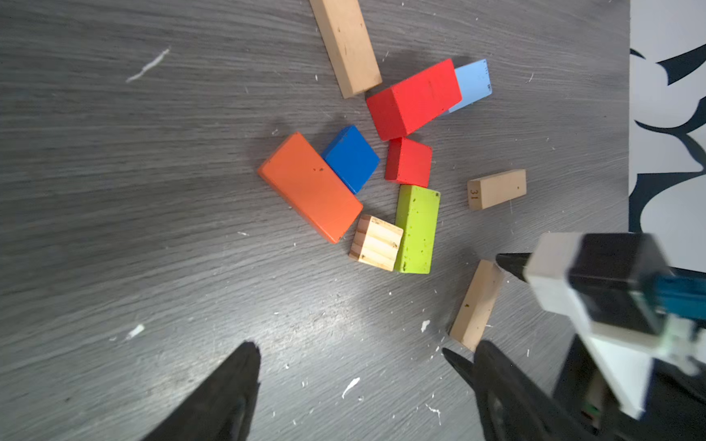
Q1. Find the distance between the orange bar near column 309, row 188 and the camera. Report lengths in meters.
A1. 0.156

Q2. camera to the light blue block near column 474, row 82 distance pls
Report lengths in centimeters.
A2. 21.7

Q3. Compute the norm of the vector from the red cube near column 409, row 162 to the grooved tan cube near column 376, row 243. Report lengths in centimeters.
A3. 5.9

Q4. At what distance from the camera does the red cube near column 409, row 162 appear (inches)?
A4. 7.6

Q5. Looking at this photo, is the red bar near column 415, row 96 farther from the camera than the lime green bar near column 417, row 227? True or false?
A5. False.

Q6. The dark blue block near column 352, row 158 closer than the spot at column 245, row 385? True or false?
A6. False.

